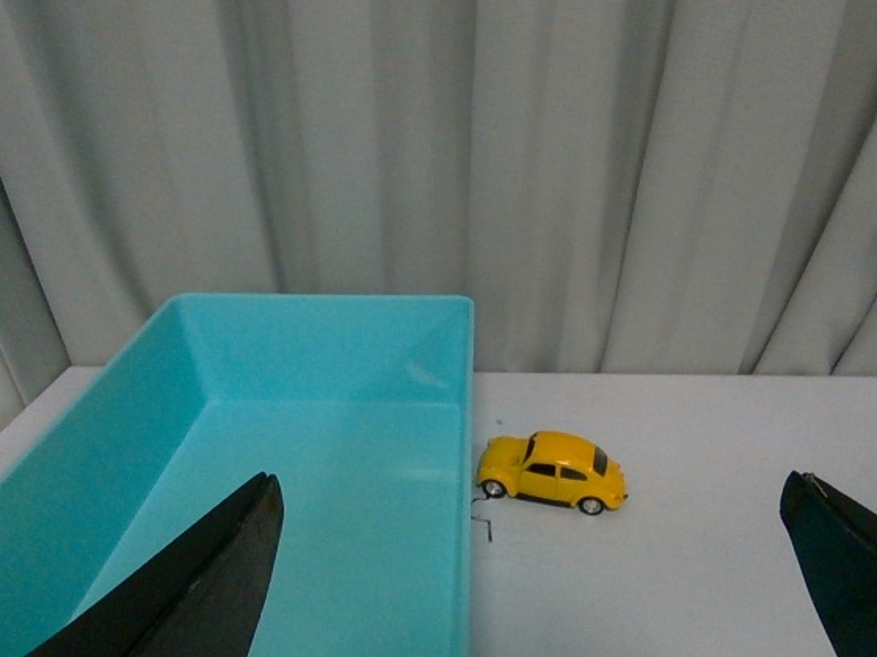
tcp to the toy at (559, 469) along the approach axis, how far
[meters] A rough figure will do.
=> 0.25 m
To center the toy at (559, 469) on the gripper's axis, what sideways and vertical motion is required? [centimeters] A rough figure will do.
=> right 6 cm; down 22 cm
